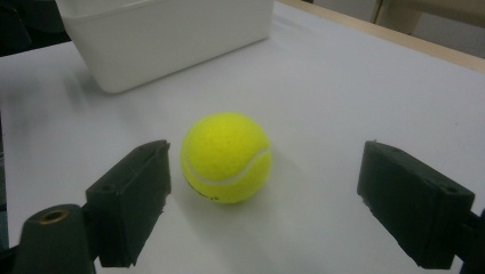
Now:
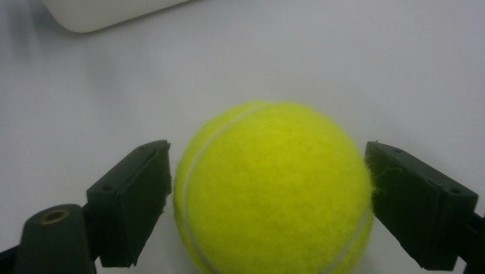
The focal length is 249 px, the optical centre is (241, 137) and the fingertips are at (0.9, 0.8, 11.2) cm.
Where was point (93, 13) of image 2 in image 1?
[124, 81]
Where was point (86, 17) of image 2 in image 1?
[120, 84]
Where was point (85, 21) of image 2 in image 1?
[118, 85]
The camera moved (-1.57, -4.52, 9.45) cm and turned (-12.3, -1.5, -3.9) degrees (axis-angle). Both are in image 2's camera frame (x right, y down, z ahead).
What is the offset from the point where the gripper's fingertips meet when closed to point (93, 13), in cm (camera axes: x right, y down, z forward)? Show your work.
Same point in image 1: (124, 81)
Lens distortion: small
Corrected for the turn = (124, 81) rotated by (12.3, 1.5, 3.9) degrees = (129, 14)
Disparity in x = 129 − 93 = 36 px
Pixels from centre = 129 − 241 = -112 px
Depth = (focal length × move right − pixels from centre × move ahead) ÷ disparity = (249 × (-1.57) − (-112) × 9.45) ÷ 36 = (-390.93 − (-1058.4)) ÷ 36 = 667.47 ÷ 36 = 18.5 cm
Right of the camera ≈ -11.1 cm
Down from the camera ≈ -9.3 cm
Offset = (right, down, depth) − fingertips = (-11.1, -9.3, 18.5) − (0.9, 0.8, 11.2) = (-12.0, -10.1, 7.3) cm
Between the fingers? no
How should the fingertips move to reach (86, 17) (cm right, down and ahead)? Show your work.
Same point in image 1: (120, 84)
Lens distortion: small
Corrected for the turn = (120, 84) rotated by (12.3, 1.5, 3.9) degrees = (125, 17)
Disparity in x = 125 − 86 = 39 px
Pixels from centre = 125 − 241 = -116 px
Depth = (focal length × move right − pixels from centre × move ahead) ÷ disparity = (249 × (-1.57) − (-116) × 9.45) ÷ 39 = (-390.93 − (-1096.2)) ÷ 39 = 705.27 ÷ 39 = 18.1 cm
Right of the camera ≈ -11.4 cm
Down from the camera ≈ -8.9 cm
Offset = (right, down, depth) − fingertips = (-11.4, -8.9, 18.1) − (0.9, 0.8, 11.2) = (-12.3, -9.7, 6.9) cm
Between the fingers? no
